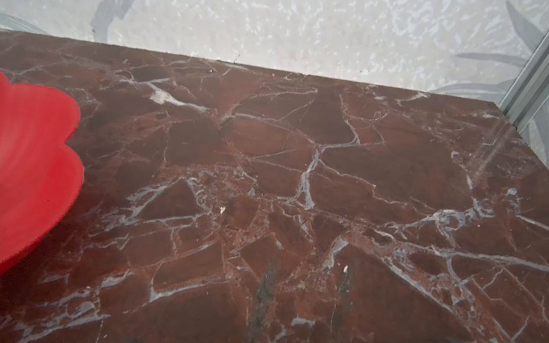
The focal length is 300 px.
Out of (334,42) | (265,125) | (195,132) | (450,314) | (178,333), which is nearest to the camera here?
(178,333)

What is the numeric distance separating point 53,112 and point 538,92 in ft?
1.817

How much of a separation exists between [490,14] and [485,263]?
0.317m

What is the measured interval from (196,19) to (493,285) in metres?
0.430

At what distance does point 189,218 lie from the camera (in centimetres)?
22.7

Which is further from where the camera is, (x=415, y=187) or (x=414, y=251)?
(x=415, y=187)

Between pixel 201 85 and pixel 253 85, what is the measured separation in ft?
0.201

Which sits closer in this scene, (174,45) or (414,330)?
(414,330)

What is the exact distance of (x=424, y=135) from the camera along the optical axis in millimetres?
339

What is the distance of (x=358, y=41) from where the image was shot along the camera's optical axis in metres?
0.409

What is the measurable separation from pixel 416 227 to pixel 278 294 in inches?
5.17

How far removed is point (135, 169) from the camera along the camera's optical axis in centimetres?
25.6

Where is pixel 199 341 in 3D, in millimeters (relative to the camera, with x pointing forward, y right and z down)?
(169, -42, 91)

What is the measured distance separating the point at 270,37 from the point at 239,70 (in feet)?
0.219

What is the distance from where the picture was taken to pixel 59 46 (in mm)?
391

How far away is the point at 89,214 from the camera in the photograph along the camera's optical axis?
0.726 ft

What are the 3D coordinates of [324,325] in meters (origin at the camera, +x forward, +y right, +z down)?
(0.181, 0.031, 0.090)

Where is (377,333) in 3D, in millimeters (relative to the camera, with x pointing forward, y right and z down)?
(180, 65, 95)

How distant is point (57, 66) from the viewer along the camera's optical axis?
358mm

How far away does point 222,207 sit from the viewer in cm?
23.8

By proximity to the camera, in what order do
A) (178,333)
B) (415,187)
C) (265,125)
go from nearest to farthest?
1. (178,333)
2. (415,187)
3. (265,125)

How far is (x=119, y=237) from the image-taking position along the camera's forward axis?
211mm
